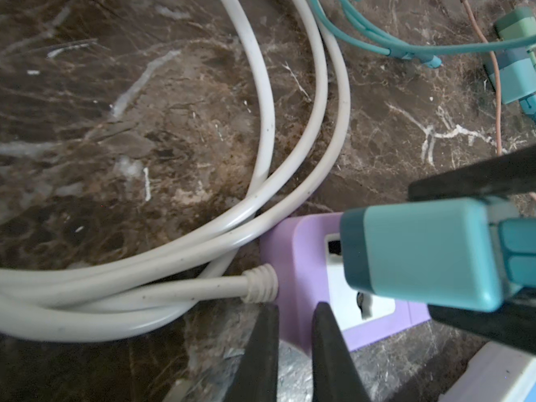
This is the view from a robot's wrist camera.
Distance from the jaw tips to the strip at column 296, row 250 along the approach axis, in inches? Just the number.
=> 0.6
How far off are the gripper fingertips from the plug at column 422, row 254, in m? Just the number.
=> 0.050
